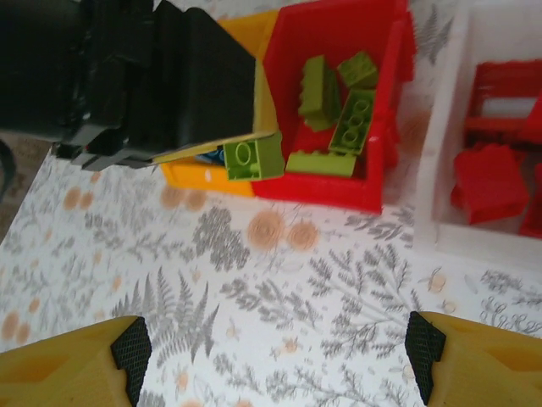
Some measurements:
**Work out how much the end effector should move sideways and vertically to point at the small green lego at [358, 71]. (Unit: inches) Reply in plain English.**
Adjust 3.3 inches right and 2.1 inches up.

**How far forward along the tool axis does the small green lego at [358, 71] sit relative to the gripper's fingertips? (Unit: inches) Reply in plain English.**
10.9 inches from the fingertips.

